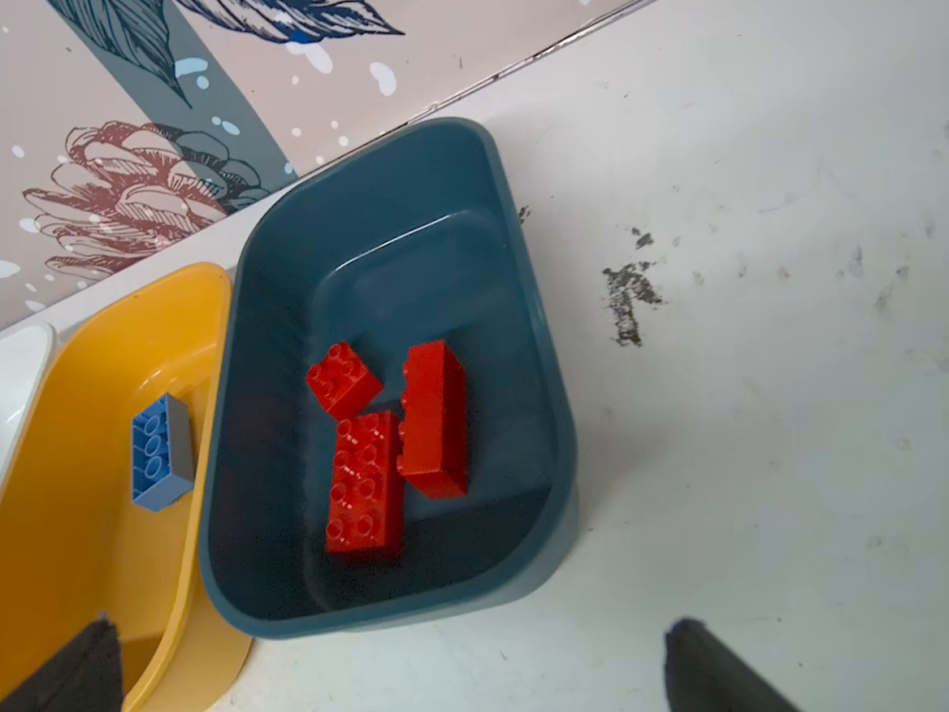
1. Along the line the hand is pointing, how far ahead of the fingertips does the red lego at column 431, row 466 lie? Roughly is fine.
Around 5 in
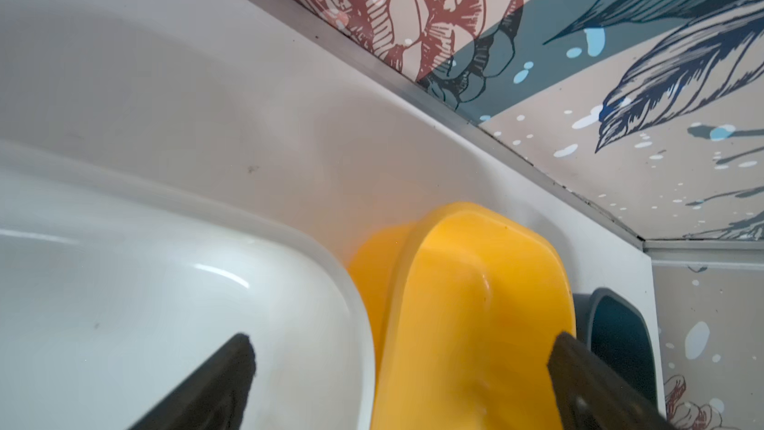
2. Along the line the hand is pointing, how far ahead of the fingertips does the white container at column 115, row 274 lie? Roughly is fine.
Around 1 in
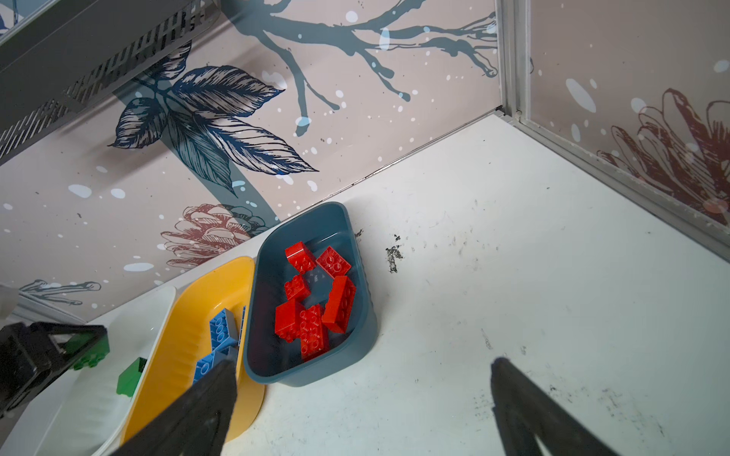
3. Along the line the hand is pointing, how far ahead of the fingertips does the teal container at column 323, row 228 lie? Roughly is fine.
Around 14 in
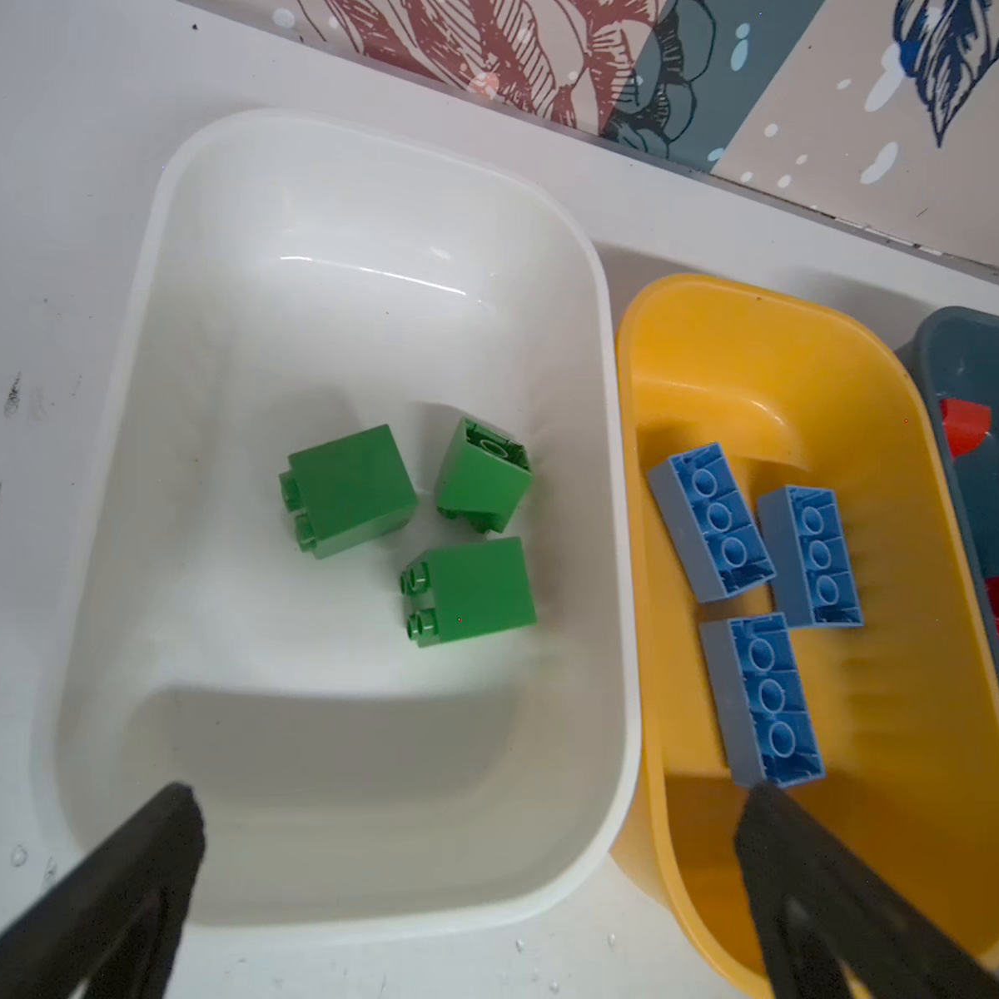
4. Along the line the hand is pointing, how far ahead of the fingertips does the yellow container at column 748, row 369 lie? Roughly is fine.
Around 9 in
